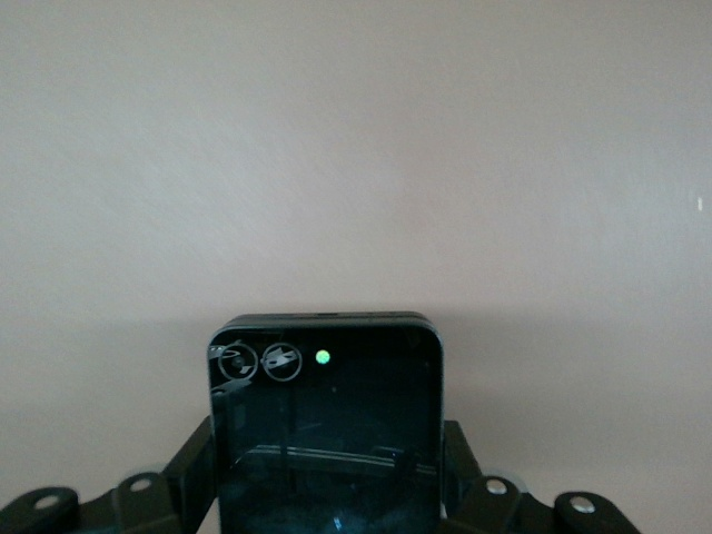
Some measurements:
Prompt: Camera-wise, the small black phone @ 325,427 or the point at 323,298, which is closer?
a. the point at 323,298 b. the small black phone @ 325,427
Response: b. the small black phone @ 325,427

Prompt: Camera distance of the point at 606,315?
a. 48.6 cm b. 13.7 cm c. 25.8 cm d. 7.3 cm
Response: c. 25.8 cm

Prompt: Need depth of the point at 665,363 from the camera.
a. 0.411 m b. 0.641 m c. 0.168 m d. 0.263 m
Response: d. 0.263 m

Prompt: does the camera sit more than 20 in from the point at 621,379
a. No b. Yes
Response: a. No

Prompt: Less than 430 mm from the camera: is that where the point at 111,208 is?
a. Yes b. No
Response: a. Yes

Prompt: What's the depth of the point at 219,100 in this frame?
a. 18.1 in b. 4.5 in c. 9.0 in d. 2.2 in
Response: c. 9.0 in

